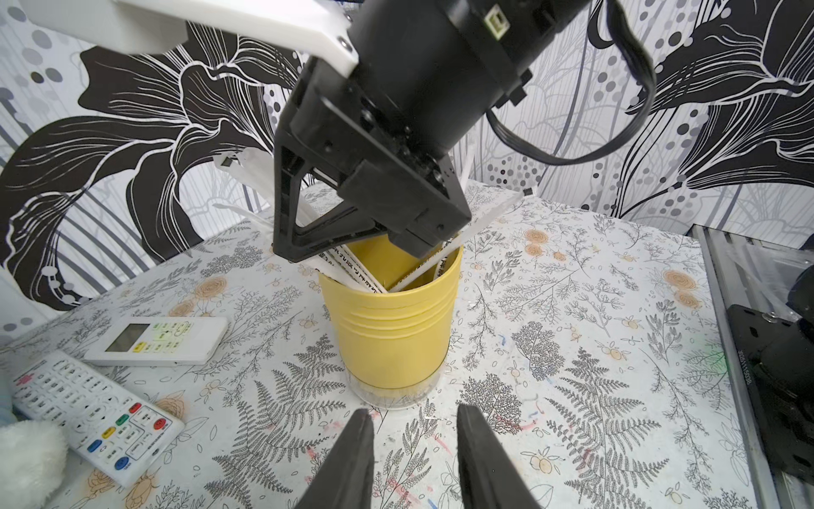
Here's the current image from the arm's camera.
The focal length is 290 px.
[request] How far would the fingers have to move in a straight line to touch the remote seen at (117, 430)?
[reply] 31.0 centimeters
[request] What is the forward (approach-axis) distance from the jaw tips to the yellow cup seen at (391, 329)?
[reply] 9.3 centimeters
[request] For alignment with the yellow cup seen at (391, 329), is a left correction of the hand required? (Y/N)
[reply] Y
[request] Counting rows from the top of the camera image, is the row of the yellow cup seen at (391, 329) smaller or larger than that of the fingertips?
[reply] smaller
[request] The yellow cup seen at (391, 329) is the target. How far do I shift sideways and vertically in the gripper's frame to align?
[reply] left 1.4 centimeters; down 4.4 centimeters
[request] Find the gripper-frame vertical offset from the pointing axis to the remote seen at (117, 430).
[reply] down 14.9 centimeters
